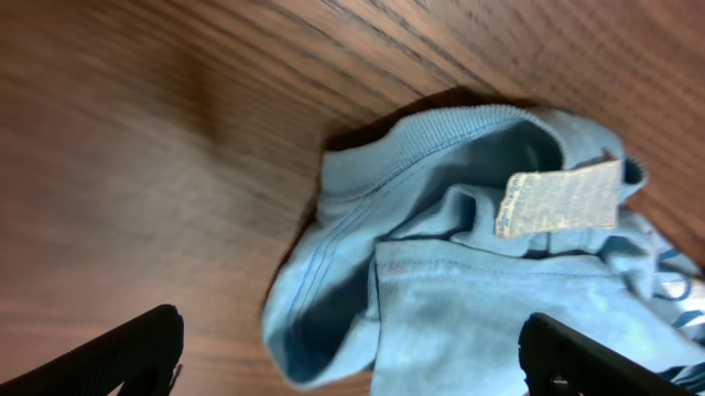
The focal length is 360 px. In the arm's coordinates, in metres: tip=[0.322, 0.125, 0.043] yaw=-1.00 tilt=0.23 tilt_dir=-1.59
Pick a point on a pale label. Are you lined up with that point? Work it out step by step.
Pale label: at (546, 202)
Going straight down, the gripper lands at: (328, 222)
Offset right in the image: about 0.073 m
Offset up in the image: about 0.014 m
Image right, in the arm's axes = (cos(yaw), sin(yaw)) = (cos(-1.00), sin(-1.00)) = (0.540, -0.841)
Image up, in the arm's axes = (-sin(yaw), cos(yaw)) = (0.841, 0.540)
Move = offset right * image right + offset up * image up = 0.073 * (0.540, -0.841) + 0.014 * (0.841, 0.540) = (0.051, -0.054) m
New position = tip + move = (0.322, 0.125) + (0.051, -0.054) = (0.373, 0.071) m
Distance to move = sqrt(0.051^2 + (-0.054)^2) = 0.074 m
Lined up (within 0.02 m)? 0.074 >= 0.02, so no
